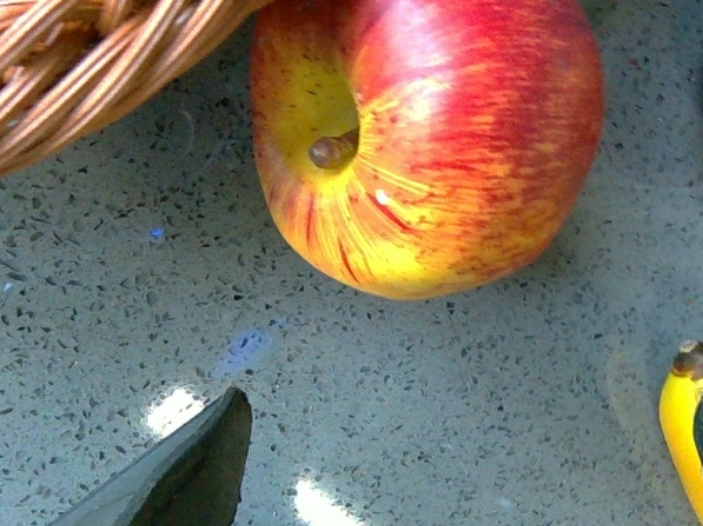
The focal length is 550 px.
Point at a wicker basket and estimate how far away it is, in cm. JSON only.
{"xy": [102, 36], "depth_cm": 7.5}
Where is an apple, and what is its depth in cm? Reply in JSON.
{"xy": [426, 120], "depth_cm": 8.4}
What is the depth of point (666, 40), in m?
0.166
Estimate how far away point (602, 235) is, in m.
0.178
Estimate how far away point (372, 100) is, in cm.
8.8
